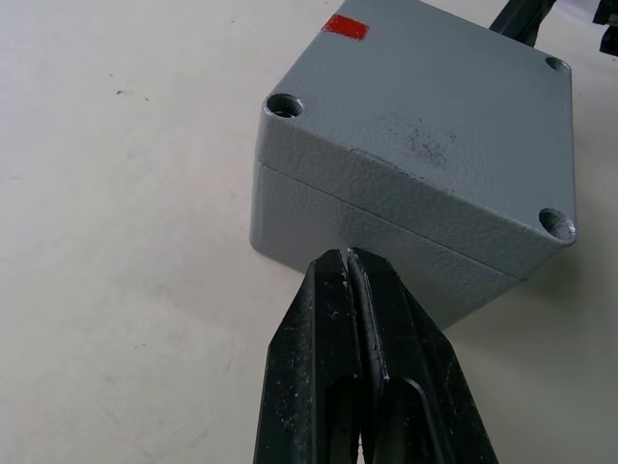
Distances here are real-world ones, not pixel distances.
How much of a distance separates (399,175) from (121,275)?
84mm

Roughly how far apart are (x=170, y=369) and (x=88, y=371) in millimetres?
20

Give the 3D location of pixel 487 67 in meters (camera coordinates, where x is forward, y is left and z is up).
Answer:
(0.103, -0.049, 0.045)

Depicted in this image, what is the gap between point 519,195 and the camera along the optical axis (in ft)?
0.268

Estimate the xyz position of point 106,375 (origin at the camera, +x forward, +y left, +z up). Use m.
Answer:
(0.097, 0.053, -0.037)

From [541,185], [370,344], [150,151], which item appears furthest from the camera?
[150,151]

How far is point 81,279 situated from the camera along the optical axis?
0.355 ft

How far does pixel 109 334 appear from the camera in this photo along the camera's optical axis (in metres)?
0.102

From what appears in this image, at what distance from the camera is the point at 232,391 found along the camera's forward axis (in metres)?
0.100

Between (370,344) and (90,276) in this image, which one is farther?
(90,276)

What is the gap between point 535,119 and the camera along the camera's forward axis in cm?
9.3

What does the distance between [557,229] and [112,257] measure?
4.60 inches

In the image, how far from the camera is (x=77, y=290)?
106mm

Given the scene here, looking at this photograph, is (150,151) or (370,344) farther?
(150,151)

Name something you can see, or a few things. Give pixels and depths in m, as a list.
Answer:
- lid (435, 127): 0.083 m

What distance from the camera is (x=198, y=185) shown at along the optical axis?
0.133m

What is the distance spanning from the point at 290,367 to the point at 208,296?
2.26 inches

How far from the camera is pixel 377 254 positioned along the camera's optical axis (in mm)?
93
